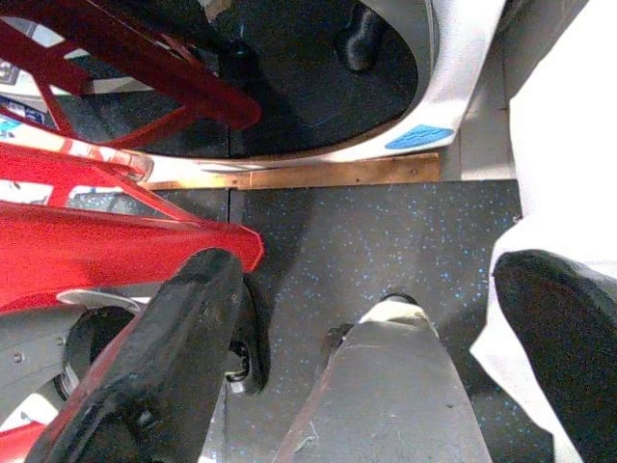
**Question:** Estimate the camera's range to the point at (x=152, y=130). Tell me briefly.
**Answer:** Its depth is about 60.0 cm.

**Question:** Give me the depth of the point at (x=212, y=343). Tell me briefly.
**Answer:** I'd estimate 7.4 cm.

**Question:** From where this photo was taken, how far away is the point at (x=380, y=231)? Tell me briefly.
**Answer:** Its depth is about 61.5 cm.

